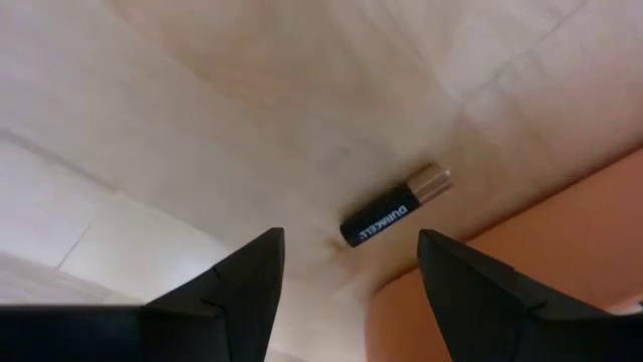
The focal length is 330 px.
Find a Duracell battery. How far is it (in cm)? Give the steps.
Location: (427, 184)
Opposite edges: (345, 236), (447, 171)
Span in pixels = √((447 − 345)² + (236 − 171)²) = 121 px
Real span ≈ 4.3 cm
Depth = focal length × real span / span in pixels = 330 × 4.3 / 121 = 11.7 cm
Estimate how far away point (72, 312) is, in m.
0.035
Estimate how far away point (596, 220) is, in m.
0.114
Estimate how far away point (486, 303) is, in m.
0.069
